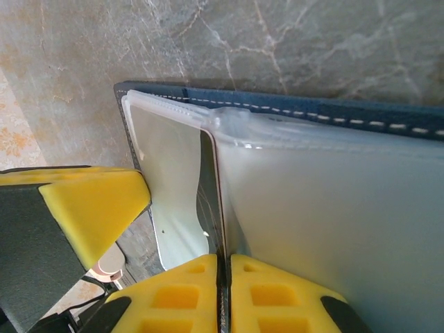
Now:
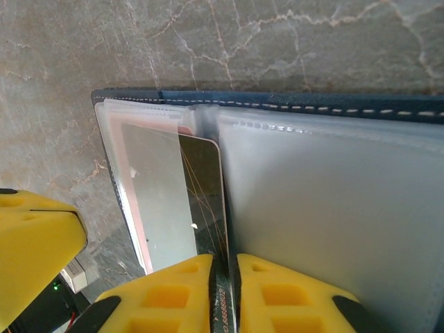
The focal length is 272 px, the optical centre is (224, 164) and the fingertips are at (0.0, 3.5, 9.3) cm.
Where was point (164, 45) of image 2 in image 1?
[193, 42]
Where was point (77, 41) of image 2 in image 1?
[105, 55]
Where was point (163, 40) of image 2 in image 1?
[191, 36]
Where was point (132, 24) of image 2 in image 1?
[156, 25]
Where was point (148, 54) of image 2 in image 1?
[176, 56]
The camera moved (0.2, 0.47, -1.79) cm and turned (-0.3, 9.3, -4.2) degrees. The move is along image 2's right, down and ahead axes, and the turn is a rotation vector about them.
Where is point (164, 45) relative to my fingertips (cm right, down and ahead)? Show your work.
In image 1: (193, 42)
Lens distortion: small
Corrected for the turn = (193, 42) rotated by (0.3, -9.3, 4.2) degrees = (156, 33)
Shift in y = 33 - 45 = -12 px
Pixels from centre = 33 - 164 = -131 px
Depth = (focal length * move down - pixels from centre * move ahead) / shift = (272 * 0.47 - (-131) * (-1.79)) / (-12) = (127.84 - 234.49) / (-12) = -106.65 / (-12) = 8.9 cm
Right of the camera = (x - centre x) * depth / focal length = (164 - 224) * 8.9 / 272 = -2.0 cm
Down from the camera = (y - centre y) * depth / focal length = (45 - 164) * 8.9 / 272 = -3.9 cm
From the fingertips = (right, down, depth) - fingertips = (-2.0, -3.9, 8.9) - (0.0, 3.5, 9.3) = (-2.0, -7.4, -0.4) cm
Would the fingertips close on that exact spot? no
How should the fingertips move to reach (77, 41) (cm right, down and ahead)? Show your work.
In image 1: (105, 55)
Lens distortion: small
Corrected for the turn = (105, 55) rotated by (0.3, -9.3, 4.2) degrees = (57, 33)
Shift in x = 57 - 77 = -20 px
Pixels from centre = 57 - 224 = -167 px
Depth = (focal length * move right - pixels from centre * move ahead) / shift = (272 * 0.2 - (-167) * (-1.79)) / (-20) = (54.4 - 298.93) / (-20) = -244.53 / (-20) = 12.2 cm
Right of the camera = (x - centre x) * depth / focal length = (77 - 224) * 12.2 / 272 = -6.6 cm
Down from the camera = (y - centre y) * depth / focal length = (41 - 164) * 12.2 / 272 = -5.5 cm
From the fingertips = (right, down, depth) - fingertips = (-6.6, -5.5, 12.2) - (0.0, 3.5, 9.3) = (-6.6, -9.0, 2.9) cm
Would the fingertips close on that exact spot? no
